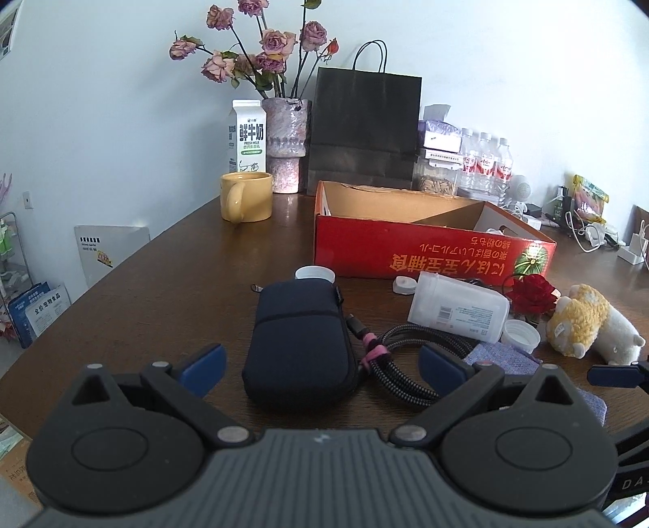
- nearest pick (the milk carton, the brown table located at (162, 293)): the brown table
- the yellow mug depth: 48.6 centimetres
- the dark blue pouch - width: 7.2 centimetres
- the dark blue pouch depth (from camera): 20.1 centimetres
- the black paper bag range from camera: 65.3 centimetres
